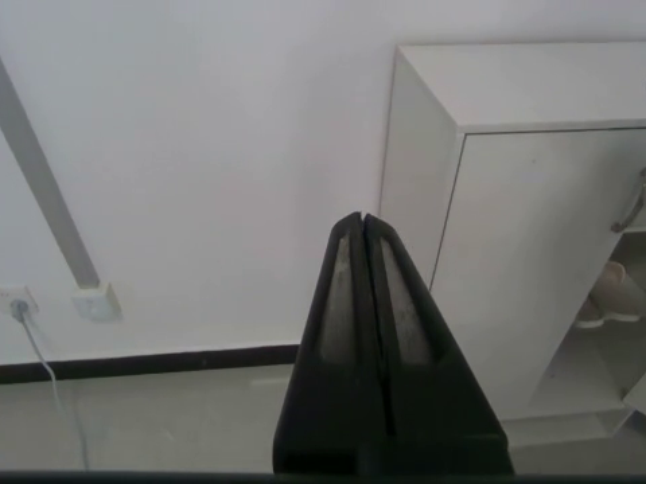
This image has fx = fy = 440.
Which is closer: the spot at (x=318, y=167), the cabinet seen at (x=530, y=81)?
The cabinet seen at (x=530, y=81).
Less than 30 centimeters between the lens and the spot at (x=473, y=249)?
No.
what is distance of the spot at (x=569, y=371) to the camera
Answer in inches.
39.8 inches.
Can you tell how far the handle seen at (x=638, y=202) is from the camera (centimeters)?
56.2 centimeters.
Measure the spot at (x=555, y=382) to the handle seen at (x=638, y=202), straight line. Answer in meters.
0.582 meters.
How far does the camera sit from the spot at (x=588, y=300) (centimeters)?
85.5 centimeters.
